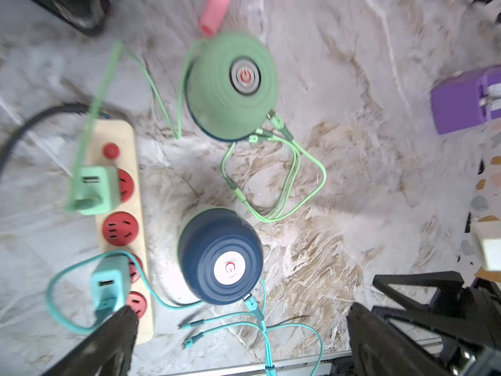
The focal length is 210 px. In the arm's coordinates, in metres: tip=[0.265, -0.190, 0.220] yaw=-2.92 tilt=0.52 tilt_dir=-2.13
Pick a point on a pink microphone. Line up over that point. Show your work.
Pink microphone: pixel (213, 15)
Going straight down, the gripper lands at: (199, 243)
Offset right in the picture: about 0.039 m
Offset up in the picture: about 0.236 m
Picture right, in the arm's axes = (cos(yaw), sin(yaw)) = (cos(-2.92), sin(-2.92)) = (-0.976, -0.220)
Picture up, in the arm's axes = (-sin(yaw), cos(yaw)) = (0.220, -0.976)
Move = offset right * picture right + offset up * picture up = 0.039 * (-0.976, -0.220) + 0.236 * (0.220, -0.976) = (0.014, -0.239) m
New position = tip + move = (0.265, -0.190) + (0.014, -0.239) = (0.279, -0.429) m
Distance to move = sqrt(0.014^2 + (-0.239)^2) = 0.239 m
Lined up already (within 0.02 m)? 0.239 >= 0.02, so no
